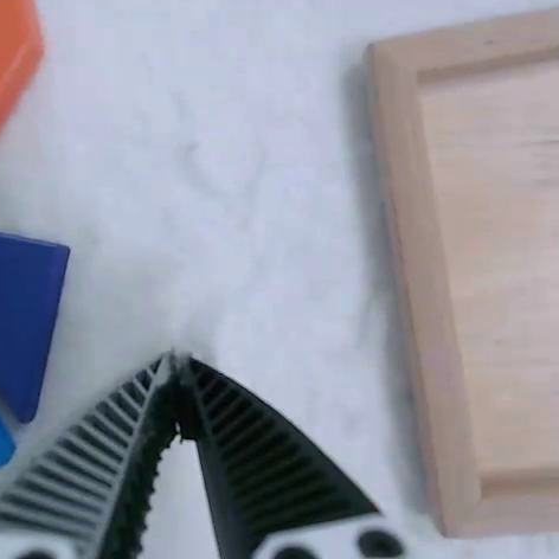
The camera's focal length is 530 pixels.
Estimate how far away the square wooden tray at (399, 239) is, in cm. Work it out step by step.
Real size ≈ 12.7 cm
Edges: (477, 23), (477, 535)
Apparent size = 535 − 23 = 512 px
Distance = focal length × real size ÷ apparent size = 530 × 12.7 ÷ 512 = 13.1 cm
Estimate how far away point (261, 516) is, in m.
0.09
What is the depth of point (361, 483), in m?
0.14
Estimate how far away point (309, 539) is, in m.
0.08
